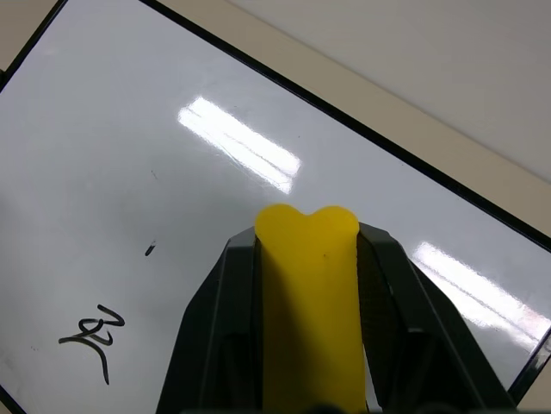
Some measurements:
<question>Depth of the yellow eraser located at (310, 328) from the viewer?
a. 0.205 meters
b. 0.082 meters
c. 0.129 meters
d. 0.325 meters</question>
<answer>b</answer>
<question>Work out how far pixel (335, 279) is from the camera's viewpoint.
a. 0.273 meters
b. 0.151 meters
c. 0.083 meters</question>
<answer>c</answer>
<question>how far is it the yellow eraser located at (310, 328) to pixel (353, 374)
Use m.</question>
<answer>0.015 meters</answer>
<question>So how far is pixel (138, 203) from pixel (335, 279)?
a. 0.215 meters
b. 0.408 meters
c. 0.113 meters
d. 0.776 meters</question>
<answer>c</answer>
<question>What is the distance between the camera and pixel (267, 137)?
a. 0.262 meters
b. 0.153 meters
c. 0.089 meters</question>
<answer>b</answer>
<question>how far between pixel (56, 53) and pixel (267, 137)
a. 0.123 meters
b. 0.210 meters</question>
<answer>a</answer>
